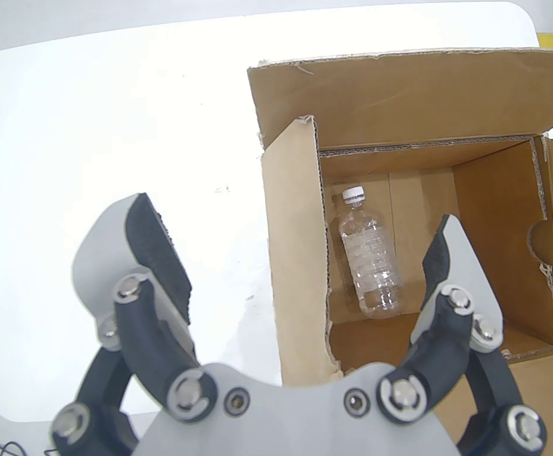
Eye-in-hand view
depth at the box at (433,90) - 0.182 m
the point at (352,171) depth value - 0.377 m
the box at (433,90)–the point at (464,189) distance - 0.284 m
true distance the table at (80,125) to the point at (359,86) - 0.452 m
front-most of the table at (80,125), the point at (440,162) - The point at (440,162)
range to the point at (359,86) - 0.171 m
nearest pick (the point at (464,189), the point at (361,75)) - The point at (361,75)
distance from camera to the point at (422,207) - 0.425 m
